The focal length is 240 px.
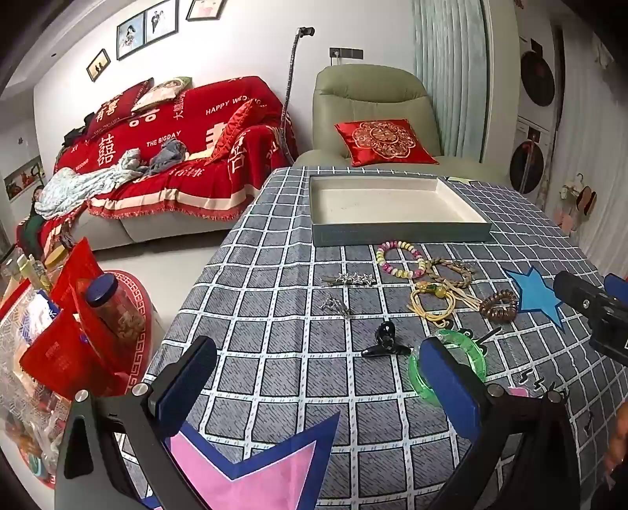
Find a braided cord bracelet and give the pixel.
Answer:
(451, 272)

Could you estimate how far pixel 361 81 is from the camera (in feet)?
3.617

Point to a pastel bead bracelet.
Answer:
(400, 258)

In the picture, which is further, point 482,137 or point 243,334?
point 482,137

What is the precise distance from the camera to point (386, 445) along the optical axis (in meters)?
0.137

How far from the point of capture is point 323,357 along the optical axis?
0.203 m

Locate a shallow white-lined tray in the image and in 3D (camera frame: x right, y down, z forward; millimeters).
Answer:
[397, 232], at (110, -50, 317)

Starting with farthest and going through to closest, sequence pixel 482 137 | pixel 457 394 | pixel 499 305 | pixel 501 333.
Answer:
pixel 482 137
pixel 499 305
pixel 501 333
pixel 457 394

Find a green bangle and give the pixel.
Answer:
[475, 348]

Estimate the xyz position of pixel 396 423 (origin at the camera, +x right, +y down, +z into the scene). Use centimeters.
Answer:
(6.0, 11.8, 15.0)

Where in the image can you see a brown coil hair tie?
[499, 306]

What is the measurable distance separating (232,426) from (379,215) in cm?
36.0

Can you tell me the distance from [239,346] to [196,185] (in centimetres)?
103.6

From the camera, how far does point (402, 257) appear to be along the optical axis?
30.6cm

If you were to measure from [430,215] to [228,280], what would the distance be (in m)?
0.349

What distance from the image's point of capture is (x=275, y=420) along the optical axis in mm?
159

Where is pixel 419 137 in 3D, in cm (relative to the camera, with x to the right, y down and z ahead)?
(60.8, -77.5, 119.4)

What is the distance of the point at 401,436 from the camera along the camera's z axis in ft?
0.462

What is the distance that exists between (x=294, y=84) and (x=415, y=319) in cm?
186.4

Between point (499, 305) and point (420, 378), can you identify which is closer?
point (420, 378)

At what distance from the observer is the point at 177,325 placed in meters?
0.223

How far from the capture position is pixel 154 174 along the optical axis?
3.604 ft

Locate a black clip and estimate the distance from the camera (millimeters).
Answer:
[387,341], 194 millimeters
